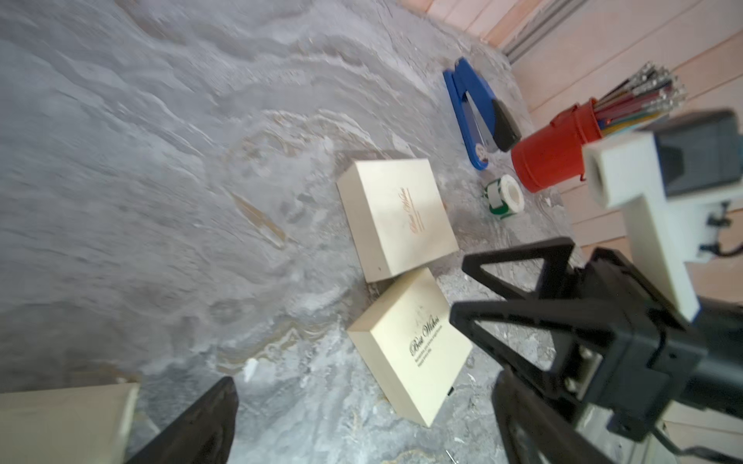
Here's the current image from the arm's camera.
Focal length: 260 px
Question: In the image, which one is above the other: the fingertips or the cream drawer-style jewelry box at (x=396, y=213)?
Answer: In the image, the cream drawer-style jewelry box at (x=396, y=213) is above the fingertips.

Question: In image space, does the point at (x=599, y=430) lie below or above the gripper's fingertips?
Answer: The point at (x=599, y=430) appears below the gripper's fingertips in the picture.

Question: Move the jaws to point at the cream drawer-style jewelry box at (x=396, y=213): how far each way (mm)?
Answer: 26 mm to the right and 6 mm up to line up with the cream drawer-style jewelry box at (x=396, y=213).

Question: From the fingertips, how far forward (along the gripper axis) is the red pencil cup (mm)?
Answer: 343 mm ahead.

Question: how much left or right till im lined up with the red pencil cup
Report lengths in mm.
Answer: About 280 mm to the right.

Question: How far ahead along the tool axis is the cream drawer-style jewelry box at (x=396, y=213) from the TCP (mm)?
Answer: The cream drawer-style jewelry box at (x=396, y=213) is 140 mm ahead.

